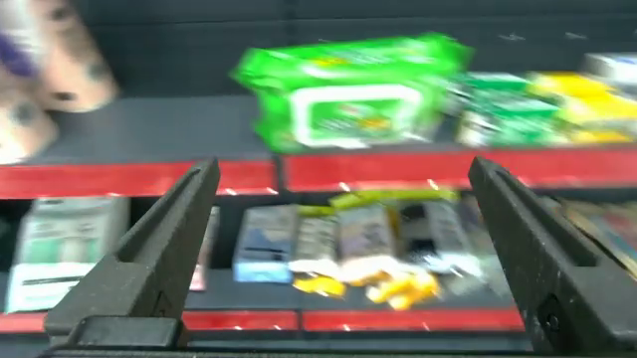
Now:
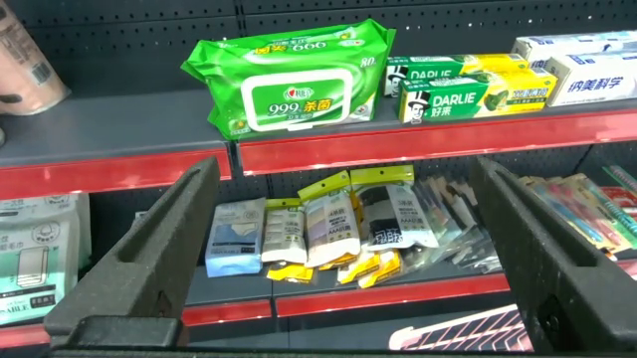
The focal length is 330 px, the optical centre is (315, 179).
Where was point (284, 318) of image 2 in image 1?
[311, 333]
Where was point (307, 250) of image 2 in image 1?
[338, 263]
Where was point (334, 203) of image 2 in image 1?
[371, 216]
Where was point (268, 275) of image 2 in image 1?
[297, 286]
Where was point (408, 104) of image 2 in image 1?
[469, 126]
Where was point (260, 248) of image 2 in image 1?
[291, 256]
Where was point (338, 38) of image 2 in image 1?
[402, 53]
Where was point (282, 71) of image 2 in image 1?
[338, 84]
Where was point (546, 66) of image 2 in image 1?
[631, 89]
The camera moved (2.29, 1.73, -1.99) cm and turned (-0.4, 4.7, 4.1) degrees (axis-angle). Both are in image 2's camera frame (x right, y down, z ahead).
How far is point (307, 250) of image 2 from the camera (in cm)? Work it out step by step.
In image 1: (338, 263)
Lens distortion: small
Corrected for the turn = (338, 263) rotated by (0.4, -4.7, -4.1) degrees = (317, 259)
Disparity in x = 317 − 307 = 10 px
Pixels from centre = 317 − 315 = 2 px
Depth = (focal length × move right − pixels from centre × move ahead) / disparity = (330 × 2.29 − 2 × (-1.99)) / 10 = (755.7 − (-3.98)) / 10 = 759.68 / 10 = 76.0 cm
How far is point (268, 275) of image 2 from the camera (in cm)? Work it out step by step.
In image 1: (297, 286)
Lens distortion: small
Corrected for the turn = (297, 286) rotated by (0.4, -4.7, -4.1) degrees = (277, 286)
Disparity in y = 286 − 275 = 11 px
Pixels from centre = 286 − 179 = 107 px
Depth = (focal length × move down − pixels from centre × move ahead) / disparity = (330 × 1.73 − 107 × (-1.99)) / 11 = (570.9 − (-212.93)) / 11 = 783.83 / 11 = 71.3 cm
